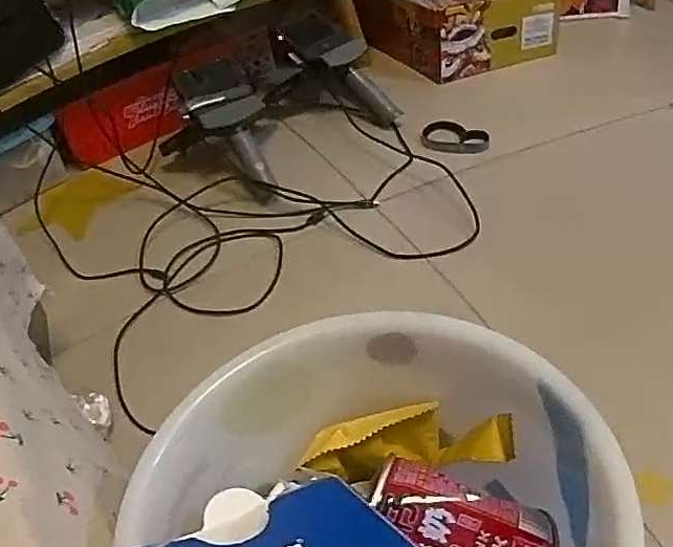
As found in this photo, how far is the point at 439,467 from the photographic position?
0.288 meters

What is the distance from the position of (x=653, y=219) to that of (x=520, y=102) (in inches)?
12.12

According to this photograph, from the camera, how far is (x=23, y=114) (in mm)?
879

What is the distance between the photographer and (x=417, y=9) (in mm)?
1006

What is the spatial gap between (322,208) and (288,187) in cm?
6.8

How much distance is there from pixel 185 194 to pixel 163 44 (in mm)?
261

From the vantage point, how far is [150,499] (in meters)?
0.236

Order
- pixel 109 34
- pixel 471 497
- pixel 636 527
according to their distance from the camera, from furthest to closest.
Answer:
pixel 109 34
pixel 471 497
pixel 636 527

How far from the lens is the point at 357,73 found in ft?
3.179

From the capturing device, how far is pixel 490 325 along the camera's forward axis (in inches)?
27.14

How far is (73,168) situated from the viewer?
3.145ft

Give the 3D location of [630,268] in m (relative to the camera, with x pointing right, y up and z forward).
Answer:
(0.357, 0.026, 0.740)

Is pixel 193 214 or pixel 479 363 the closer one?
pixel 479 363

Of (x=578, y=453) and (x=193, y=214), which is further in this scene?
(x=193, y=214)

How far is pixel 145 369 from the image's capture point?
2.270 ft

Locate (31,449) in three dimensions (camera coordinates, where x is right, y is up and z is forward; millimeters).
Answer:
(-140, -75, 266)

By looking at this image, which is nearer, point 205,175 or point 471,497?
point 471,497

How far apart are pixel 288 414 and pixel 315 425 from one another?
0.67 inches

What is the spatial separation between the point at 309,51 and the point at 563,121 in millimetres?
394

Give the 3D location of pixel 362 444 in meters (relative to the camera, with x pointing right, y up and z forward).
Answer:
(0.013, -0.081, 0.300)

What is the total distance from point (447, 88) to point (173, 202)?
483mm

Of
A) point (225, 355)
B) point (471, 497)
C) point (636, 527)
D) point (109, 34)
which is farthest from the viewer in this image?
point (109, 34)

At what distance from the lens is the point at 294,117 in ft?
3.314
